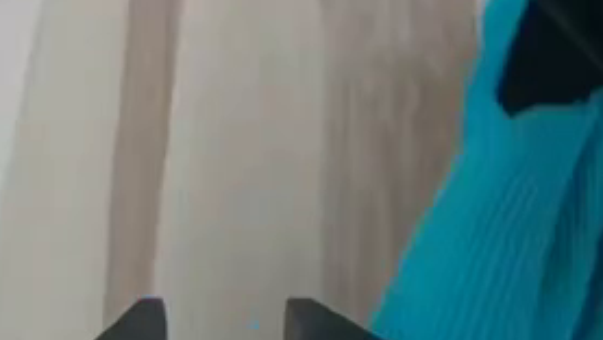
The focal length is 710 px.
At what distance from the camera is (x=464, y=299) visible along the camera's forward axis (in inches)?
7.43

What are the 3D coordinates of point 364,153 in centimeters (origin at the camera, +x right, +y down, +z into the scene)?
(1.7, -0.4, 20.8)

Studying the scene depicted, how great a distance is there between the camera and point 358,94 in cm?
21.7

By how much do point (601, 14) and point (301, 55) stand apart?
123 millimetres

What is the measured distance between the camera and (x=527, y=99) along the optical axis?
0.21 m

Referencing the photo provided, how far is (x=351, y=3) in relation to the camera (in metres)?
0.23

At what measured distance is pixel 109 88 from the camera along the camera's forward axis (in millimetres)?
206

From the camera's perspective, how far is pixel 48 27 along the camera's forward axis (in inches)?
8.37

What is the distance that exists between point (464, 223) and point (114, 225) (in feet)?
0.31

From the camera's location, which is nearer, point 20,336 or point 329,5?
point 20,336

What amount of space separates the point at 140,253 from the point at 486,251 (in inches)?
3.55

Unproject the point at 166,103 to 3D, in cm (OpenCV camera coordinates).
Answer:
(-4.0, -2.0, 20.6)

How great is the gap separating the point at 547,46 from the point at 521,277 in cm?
6.1

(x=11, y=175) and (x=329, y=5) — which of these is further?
(x=329, y=5)

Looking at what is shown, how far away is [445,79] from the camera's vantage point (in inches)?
8.79

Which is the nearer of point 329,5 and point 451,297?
point 451,297

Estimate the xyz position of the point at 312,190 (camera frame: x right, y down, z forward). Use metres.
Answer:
(0.002, 0.006, 0.200)

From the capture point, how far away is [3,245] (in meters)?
0.18

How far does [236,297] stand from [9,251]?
2.43 inches

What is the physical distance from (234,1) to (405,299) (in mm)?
106

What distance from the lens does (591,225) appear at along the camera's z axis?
0.20m
